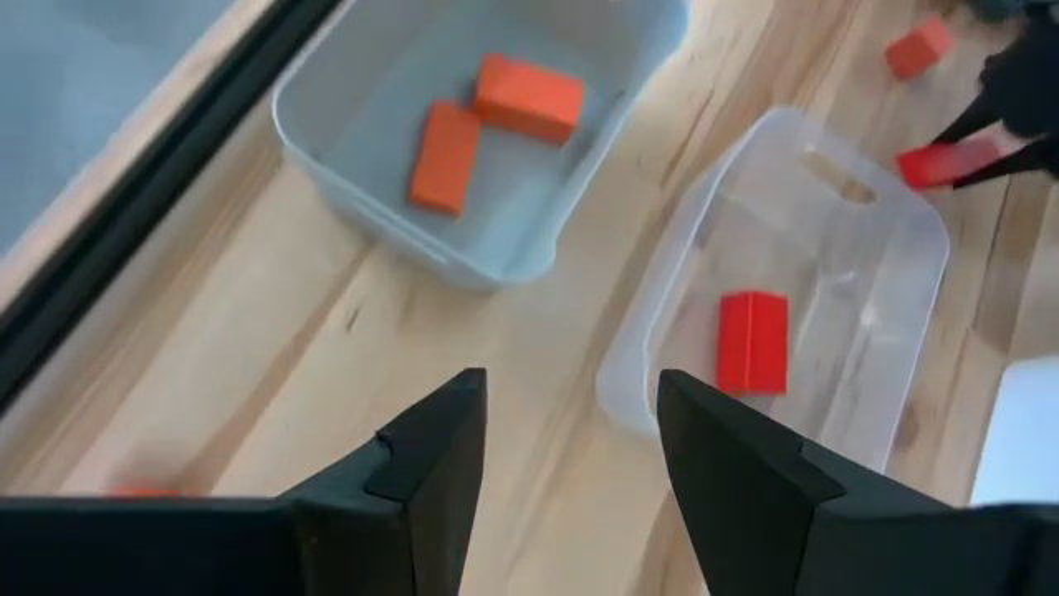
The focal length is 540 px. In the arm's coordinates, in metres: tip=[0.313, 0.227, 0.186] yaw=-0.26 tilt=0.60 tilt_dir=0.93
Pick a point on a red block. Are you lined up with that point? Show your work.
Red block: at (752, 333)
Spot straight below the gripper: (465, 407)
Error right in the image: about 0.169 m
Error up in the image: about 0.043 m
Image right, in the arm's axes = (cos(yaw), sin(yaw)) = (cos(-0.26), sin(-0.26)) = (0.966, -0.257)
Image up, in the arm's axes = (-sin(yaw), cos(yaw)) = (0.257, 0.966)
Move = error right * image right + error up * image up = 0.169 * (0.966, -0.257) + 0.043 * (0.257, 0.966) = (0.174, -0.002) m
Goal = tip + move = (0.313, 0.227) + (0.174, -0.002) = (0.487, 0.225) m
Distance to move = sqrt(0.174^2 + (-0.002)^2) = 0.174 m
Lined up (within 0.02 m)? 0.174 >= 0.02, so no
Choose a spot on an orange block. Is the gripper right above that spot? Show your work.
Orange block: at (527, 98)
Spot straight below the gripper: (465, 407)
Error right in the image: about 0.028 m
Error up in the image: about 0.174 m
Image right, in the arm's axes = (cos(yaw), sin(yaw)) = (cos(-0.26), sin(-0.26)) = (0.966, -0.257)
Image up, in the arm's axes = (-sin(yaw), cos(yaw)) = (0.257, 0.966)
Move = error right * image right + error up * image up = 0.028 * (0.966, -0.257) + 0.174 * (0.257, 0.966) = (0.072, 0.161) m
Goal = tip + move = (0.313, 0.227) + (0.072, 0.161) = (0.385, 0.388) m
Distance to move = sqrt(0.072^2 + 0.161^2) = 0.176 m
Lined up (within 0.02 m)? 0.176 >= 0.02, so no
